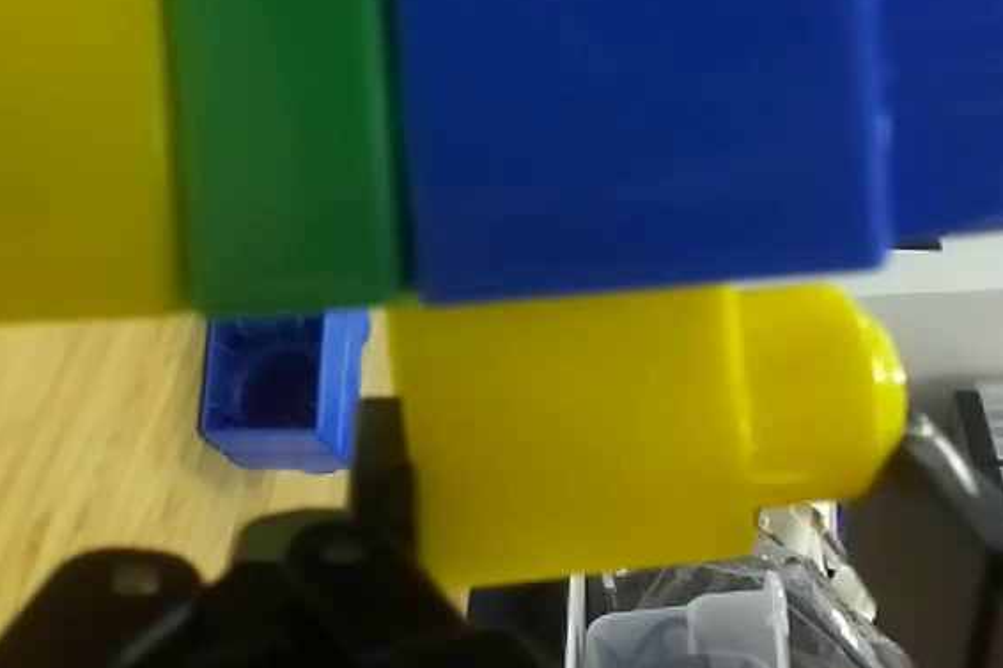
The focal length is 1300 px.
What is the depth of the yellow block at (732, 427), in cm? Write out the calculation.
Physical size ~ 5.6 cm
Edges: (410, 448), (906, 417)
Size in pixels = sqrt((906 - 410)**2 + (448 - 417)**2) = 497 px
Depth = focal length * physical size / size in pixels = 1300 * 5.6 / 497 = 14.6 cm
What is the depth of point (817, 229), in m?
0.109
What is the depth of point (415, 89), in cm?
11.2
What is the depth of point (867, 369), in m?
0.146
